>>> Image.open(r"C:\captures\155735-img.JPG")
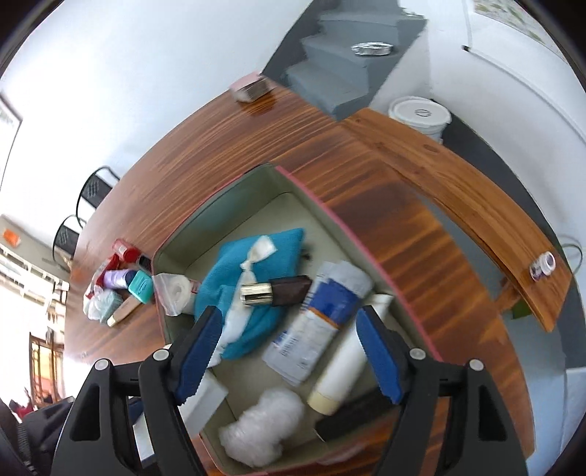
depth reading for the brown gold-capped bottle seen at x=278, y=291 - 7.0 in.
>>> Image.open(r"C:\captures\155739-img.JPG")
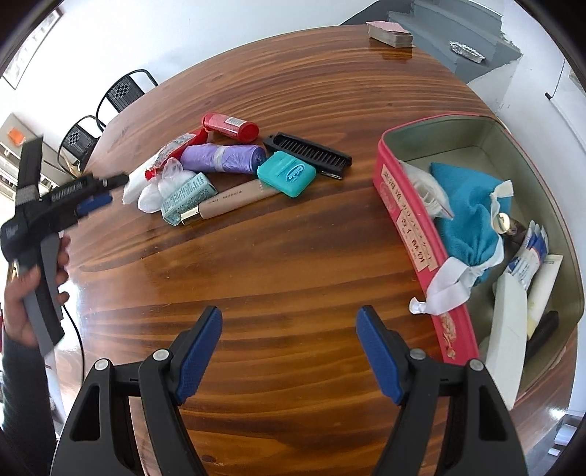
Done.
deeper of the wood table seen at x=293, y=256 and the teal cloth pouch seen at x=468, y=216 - The wood table.
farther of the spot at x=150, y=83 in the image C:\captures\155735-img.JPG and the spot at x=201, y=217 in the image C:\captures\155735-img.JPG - The spot at x=150, y=83 in the image C:\captures\155735-img.JPG.
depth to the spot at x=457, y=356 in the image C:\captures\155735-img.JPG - 5.1 in.
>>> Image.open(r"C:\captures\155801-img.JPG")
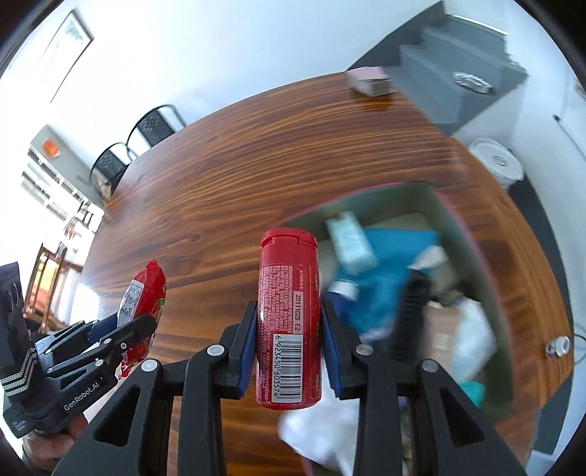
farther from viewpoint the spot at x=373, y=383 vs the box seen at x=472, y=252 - The box seen at x=472, y=252.
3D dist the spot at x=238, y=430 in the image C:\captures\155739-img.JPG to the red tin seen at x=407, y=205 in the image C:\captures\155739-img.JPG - 9.7 in.
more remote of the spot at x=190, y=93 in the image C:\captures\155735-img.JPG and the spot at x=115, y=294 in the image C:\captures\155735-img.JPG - The spot at x=190, y=93 in the image C:\captures\155735-img.JPG.
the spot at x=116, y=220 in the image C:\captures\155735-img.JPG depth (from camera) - 18.6 in.
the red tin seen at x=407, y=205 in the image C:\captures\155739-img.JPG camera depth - 5.9 in.
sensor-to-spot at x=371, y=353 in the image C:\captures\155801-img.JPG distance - 2.9 in.
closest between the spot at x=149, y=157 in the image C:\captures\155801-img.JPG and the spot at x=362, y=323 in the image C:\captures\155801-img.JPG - The spot at x=362, y=323 in the image C:\captures\155801-img.JPG.
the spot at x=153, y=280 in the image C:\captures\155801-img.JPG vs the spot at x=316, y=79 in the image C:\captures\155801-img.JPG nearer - The spot at x=153, y=280 in the image C:\captures\155801-img.JPG.
